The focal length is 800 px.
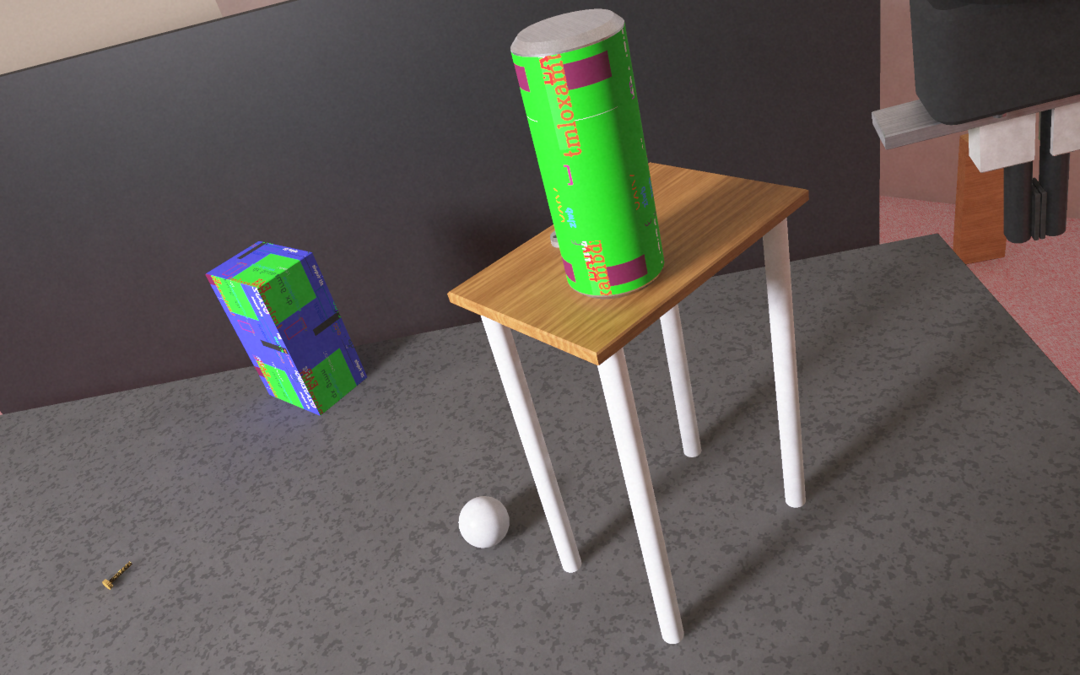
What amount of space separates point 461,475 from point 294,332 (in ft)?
0.75

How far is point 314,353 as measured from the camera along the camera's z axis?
32.23 inches

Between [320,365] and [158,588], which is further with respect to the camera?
[320,365]

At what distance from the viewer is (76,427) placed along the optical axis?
0.94 meters

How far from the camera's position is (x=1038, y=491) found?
562 mm

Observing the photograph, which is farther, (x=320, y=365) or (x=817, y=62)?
(x=817, y=62)

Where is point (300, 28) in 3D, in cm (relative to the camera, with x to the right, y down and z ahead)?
(-28.2, -36.4, 94.6)

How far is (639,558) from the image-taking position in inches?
23.42

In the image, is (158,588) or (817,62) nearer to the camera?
(158,588)

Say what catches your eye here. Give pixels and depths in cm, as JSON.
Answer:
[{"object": "bolt", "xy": [110, 582], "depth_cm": 69.5}, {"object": "box", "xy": [288, 325], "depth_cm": 78.9}]

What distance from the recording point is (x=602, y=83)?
0.35 metres

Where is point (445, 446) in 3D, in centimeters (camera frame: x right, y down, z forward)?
(-8.8, 10.2, 75.2)

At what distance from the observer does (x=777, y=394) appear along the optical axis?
546 mm

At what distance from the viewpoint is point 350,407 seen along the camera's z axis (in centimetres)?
84.2

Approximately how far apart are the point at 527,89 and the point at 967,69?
0.584 ft

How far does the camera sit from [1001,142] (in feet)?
0.98

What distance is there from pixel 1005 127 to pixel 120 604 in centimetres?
72.0

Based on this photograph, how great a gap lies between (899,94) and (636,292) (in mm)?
2442
